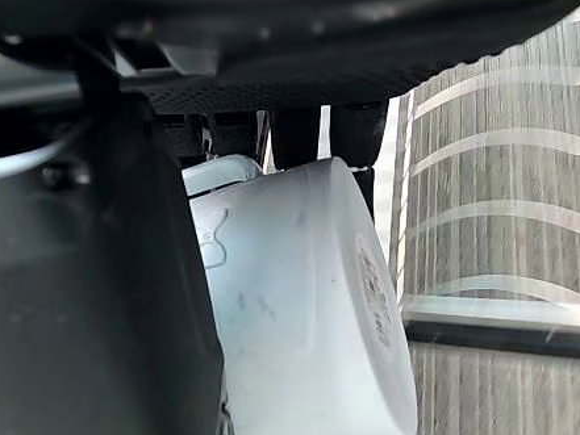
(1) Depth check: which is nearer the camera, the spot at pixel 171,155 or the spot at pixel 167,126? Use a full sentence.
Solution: Comparing how far the spot at pixel 171,155 and the spot at pixel 167,126 are from the camera, the nearer is the spot at pixel 171,155.
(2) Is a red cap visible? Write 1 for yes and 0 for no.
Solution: 0
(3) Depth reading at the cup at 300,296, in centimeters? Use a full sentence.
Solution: From the viewpoint of this photo, the cup at 300,296 is 9.6 cm away.
